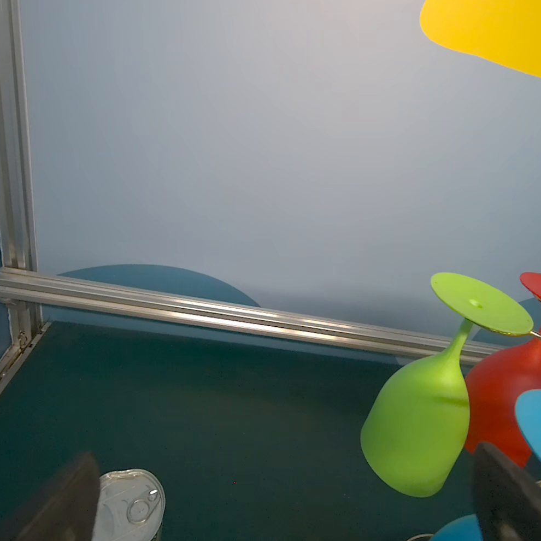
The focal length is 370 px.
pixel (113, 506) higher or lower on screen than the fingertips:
lower
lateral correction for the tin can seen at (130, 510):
left
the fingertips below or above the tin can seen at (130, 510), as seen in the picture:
above
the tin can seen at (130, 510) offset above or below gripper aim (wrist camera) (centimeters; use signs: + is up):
-24.4
